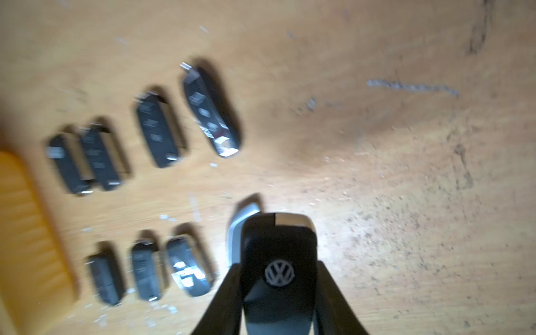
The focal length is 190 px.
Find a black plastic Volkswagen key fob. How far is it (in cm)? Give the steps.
Location: (153, 110)
Opposite edges: (143, 133), (172, 124)
Apparent size = √((172 − 143)² + (133 − 124)²) = 30 px
Real size ≈ 3.0 cm
Depth = focal length × real size / apparent size = 190 × 3.0 / 30 = 19.0 cm
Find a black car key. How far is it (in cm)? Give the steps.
Location: (203, 97)
Opposite edges: (194, 115), (222, 102)
Apparent size = √((222 − 194)² + (115 − 102)²) = 31 px
Real size ≈ 2.6 cm
Depth = focal length × real size / apparent size = 190 × 2.6 / 31 = 15.9 cm
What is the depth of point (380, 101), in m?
0.151
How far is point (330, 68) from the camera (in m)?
0.154
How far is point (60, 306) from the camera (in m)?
0.239
